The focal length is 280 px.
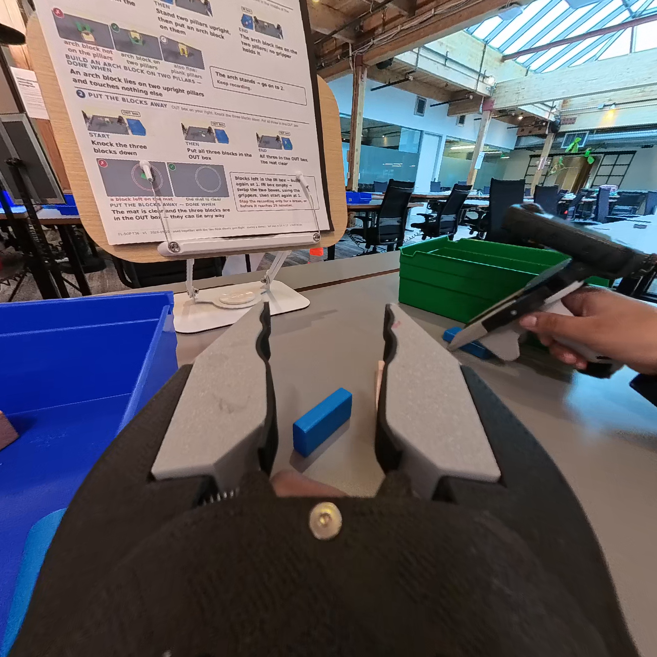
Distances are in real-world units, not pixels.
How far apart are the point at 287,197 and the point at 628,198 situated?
6364 millimetres

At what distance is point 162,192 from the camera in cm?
31.3

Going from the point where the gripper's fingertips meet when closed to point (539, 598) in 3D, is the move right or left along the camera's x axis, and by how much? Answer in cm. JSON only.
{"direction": "right", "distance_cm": 3.2}

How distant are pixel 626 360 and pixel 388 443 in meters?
0.315

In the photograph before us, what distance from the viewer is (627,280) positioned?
1.733 metres

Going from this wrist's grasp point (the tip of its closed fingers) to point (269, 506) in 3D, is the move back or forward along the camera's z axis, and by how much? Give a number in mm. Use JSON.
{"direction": "back", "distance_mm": 101}

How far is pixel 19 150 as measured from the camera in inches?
42.13

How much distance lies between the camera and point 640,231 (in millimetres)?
1909

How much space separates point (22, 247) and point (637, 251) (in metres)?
2.854

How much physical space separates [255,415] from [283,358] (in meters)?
0.278

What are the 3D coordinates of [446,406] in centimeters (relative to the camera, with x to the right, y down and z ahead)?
(3.3, 2.2, 7.7)

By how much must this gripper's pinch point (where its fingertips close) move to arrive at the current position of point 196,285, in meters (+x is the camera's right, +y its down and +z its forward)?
(-0.273, -0.074, 0.417)

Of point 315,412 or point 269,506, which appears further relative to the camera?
point 315,412

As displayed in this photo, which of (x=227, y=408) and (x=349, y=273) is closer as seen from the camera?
(x=227, y=408)

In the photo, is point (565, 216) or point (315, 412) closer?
point (315, 412)

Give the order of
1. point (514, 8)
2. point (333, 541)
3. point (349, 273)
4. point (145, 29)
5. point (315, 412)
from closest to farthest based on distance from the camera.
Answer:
point (333, 541) < point (315, 412) < point (145, 29) < point (349, 273) < point (514, 8)

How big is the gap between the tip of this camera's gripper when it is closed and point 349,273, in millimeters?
546

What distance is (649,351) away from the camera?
0.787 ft

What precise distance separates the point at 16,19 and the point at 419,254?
514.9 cm

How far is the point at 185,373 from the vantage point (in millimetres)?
87

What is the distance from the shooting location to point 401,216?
3271 mm

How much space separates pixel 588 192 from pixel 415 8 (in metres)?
4.200

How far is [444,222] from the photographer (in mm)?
3814

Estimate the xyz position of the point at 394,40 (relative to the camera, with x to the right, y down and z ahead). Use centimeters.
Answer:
(107.9, -471.1, 451.5)

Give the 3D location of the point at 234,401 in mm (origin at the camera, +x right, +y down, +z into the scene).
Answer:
(-27, 21, 78)

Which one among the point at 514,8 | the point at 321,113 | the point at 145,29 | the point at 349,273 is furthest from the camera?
the point at 514,8

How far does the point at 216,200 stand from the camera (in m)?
0.344
